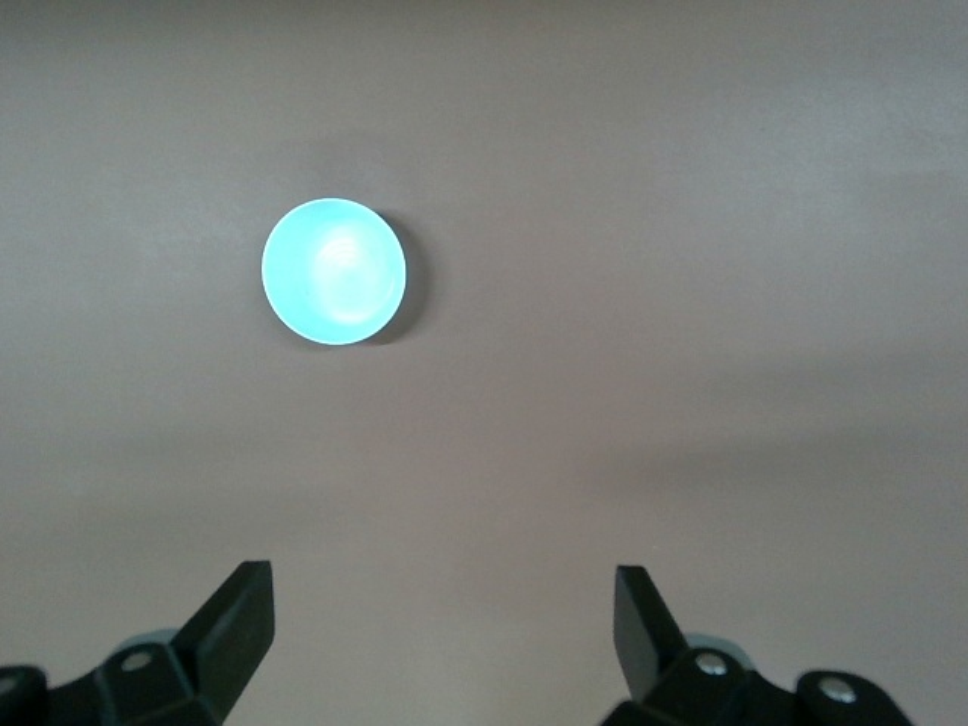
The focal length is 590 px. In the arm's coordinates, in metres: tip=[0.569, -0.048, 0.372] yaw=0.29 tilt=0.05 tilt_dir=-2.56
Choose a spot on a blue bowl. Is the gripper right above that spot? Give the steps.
Blue bowl: pixel (331, 271)
Where the gripper would land: (491, 377)
Error right in the image ≈ -0.140 m
Error up in the image ≈ 0.096 m
Image right, in the arm's axes = (cos(yaw), sin(yaw)) = (cos(0.29), sin(0.29)) = (0.958, 0.286)
Image up, in the arm's axes = (-sin(yaw), cos(yaw)) = (-0.286, 0.958)
Move = error right * image right + error up * image up = -0.140 * (0.958, 0.286) + 0.096 * (-0.286, 0.958) = (-0.162, 0.052) m
Target = tip + move = (0.569, -0.048) + (-0.162, 0.052) = (0.407, 0.004) m
Distance to move = sqrt((-0.162)^2 + 0.052^2) = 0.170 m
Lined up (within 0.02 m)? 0.170 >= 0.02, so no
